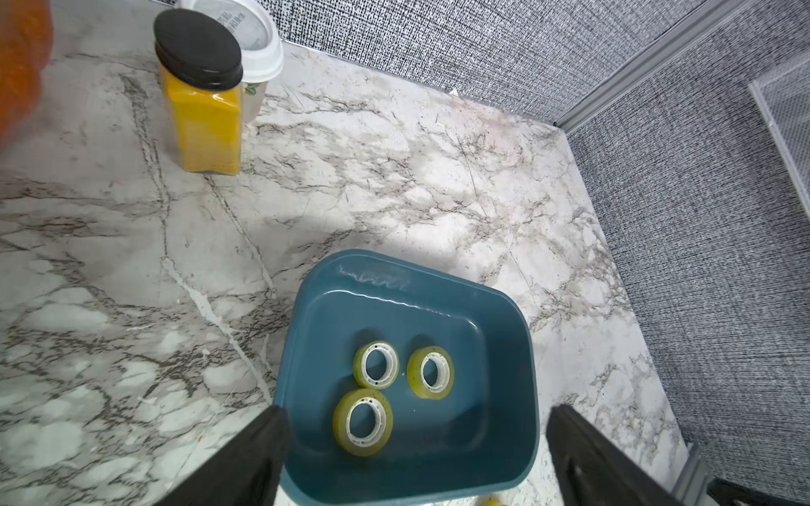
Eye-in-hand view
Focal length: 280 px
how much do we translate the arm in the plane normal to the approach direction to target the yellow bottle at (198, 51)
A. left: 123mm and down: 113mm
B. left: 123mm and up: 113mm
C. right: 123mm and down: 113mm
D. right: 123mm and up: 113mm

B

